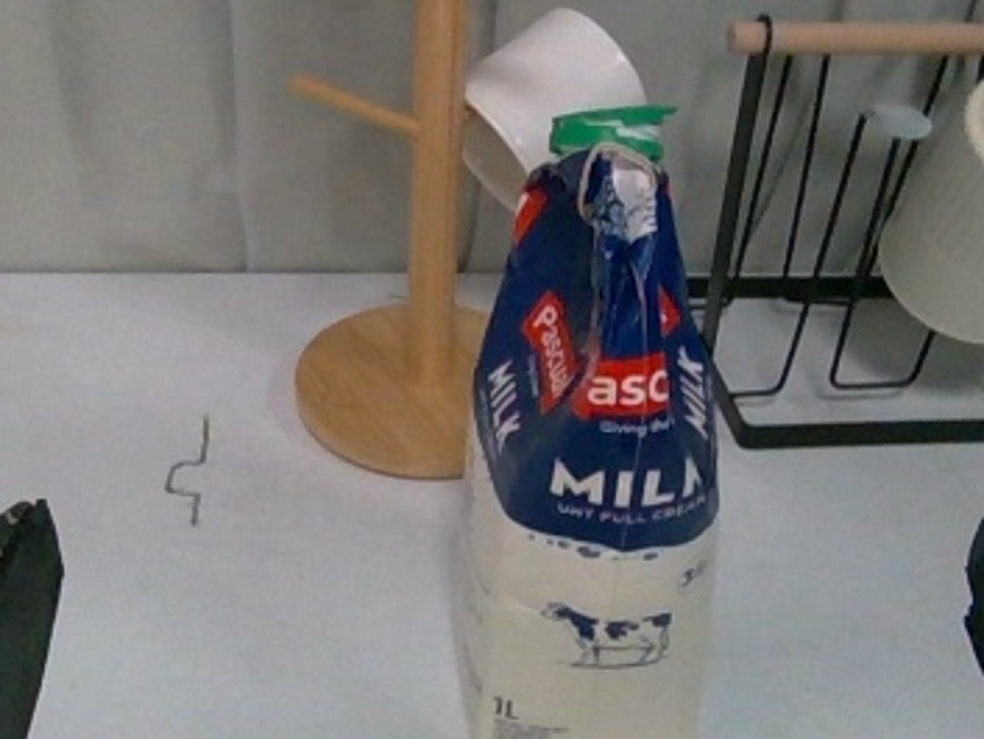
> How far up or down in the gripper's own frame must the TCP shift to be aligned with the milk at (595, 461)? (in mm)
Down by 120 mm
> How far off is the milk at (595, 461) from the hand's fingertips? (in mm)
Approximately 200 mm
